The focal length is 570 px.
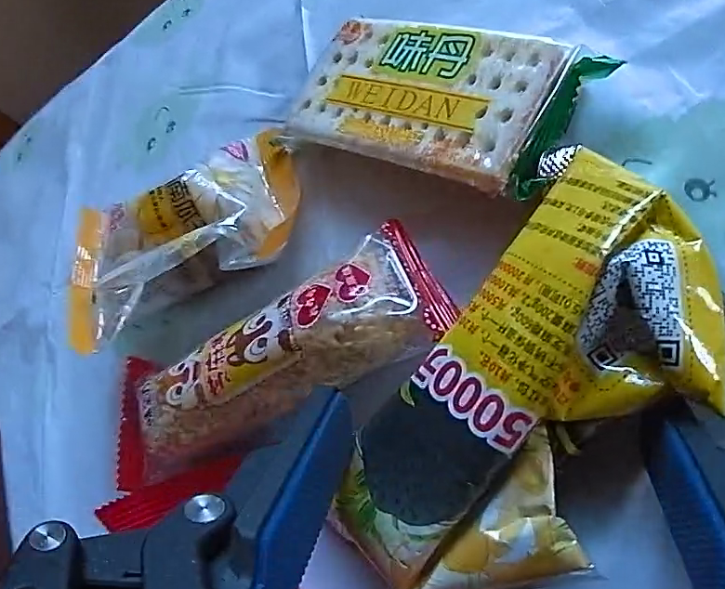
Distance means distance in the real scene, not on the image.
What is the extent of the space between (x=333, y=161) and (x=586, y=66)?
0.290 feet

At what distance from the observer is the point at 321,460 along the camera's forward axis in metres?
0.10

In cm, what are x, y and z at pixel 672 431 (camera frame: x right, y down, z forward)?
(5.4, 2.6, 9.0)

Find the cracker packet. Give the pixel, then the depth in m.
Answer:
(428, 98), 0.152 m

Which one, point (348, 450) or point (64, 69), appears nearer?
point (348, 450)

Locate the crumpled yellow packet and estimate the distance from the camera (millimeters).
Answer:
(604, 307), 97 millimeters

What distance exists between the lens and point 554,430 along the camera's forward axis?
10.4cm

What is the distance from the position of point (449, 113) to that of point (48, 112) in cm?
34.2

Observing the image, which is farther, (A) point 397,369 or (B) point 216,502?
(A) point 397,369

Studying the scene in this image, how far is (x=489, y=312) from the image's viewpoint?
109mm

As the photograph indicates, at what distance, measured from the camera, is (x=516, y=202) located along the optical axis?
14.7 centimetres

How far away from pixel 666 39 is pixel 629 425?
0.362 feet

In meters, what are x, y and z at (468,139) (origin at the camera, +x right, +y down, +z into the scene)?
(0.027, -0.040, 0.141)

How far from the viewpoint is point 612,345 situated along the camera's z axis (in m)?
0.10

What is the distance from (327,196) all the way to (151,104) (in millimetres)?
150

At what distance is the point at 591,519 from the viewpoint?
0.366 feet

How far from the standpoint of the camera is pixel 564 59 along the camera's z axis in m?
0.13

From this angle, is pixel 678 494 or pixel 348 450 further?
pixel 348 450

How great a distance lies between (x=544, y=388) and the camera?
0.322ft
